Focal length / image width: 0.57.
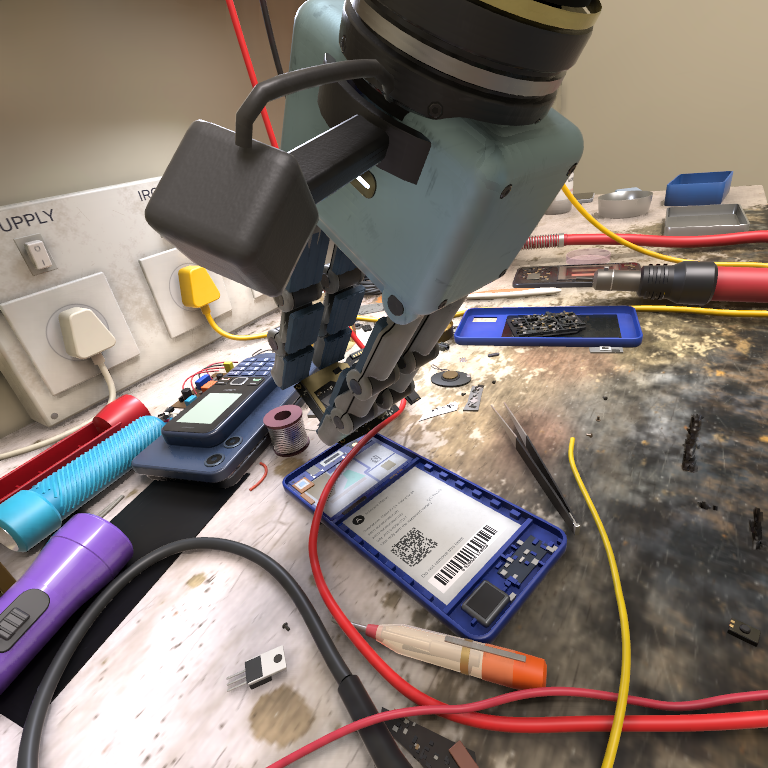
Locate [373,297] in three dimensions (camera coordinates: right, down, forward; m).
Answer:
(-0.014, -0.112, 0.580)

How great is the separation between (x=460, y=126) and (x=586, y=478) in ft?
0.675

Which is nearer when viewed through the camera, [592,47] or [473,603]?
[473,603]

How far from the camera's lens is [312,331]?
0.769 ft

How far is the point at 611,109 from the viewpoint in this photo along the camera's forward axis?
1.540 m

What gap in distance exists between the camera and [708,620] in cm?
17.7

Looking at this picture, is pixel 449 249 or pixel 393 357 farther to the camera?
pixel 393 357

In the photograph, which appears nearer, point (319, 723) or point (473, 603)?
point (319, 723)

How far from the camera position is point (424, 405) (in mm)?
342

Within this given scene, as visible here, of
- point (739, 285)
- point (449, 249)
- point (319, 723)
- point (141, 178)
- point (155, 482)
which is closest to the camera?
point (449, 249)

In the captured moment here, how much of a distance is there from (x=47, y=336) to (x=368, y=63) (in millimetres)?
396

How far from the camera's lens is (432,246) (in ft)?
0.424

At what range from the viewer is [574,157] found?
0.131m

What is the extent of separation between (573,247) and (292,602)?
60.8cm

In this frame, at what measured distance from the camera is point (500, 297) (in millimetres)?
504

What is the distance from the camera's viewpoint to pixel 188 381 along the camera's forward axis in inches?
17.40

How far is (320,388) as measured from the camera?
0.887 feet

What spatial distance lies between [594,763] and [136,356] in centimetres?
46.0

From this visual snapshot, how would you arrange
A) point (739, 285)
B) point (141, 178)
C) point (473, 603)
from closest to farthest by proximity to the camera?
1. point (473, 603)
2. point (739, 285)
3. point (141, 178)

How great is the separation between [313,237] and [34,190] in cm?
35.6

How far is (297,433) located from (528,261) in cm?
44.9

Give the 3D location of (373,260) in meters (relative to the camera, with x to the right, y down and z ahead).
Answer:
(-0.004, -0.041, 0.150)

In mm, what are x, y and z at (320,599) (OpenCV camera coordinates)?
(-30, 101, 211)
